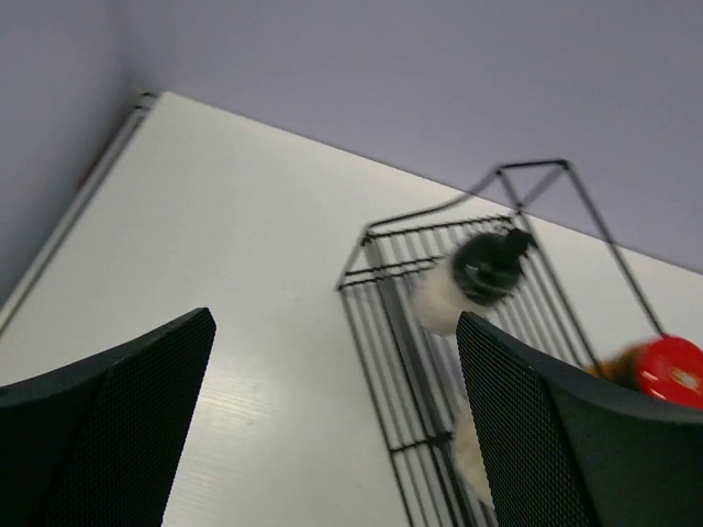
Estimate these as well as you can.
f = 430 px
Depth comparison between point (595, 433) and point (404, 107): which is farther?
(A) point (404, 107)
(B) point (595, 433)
(A)
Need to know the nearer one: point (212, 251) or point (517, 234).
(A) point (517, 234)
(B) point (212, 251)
(A)
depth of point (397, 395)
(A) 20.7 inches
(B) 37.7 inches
(A)
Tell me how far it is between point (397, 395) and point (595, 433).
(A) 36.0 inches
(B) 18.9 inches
(B)
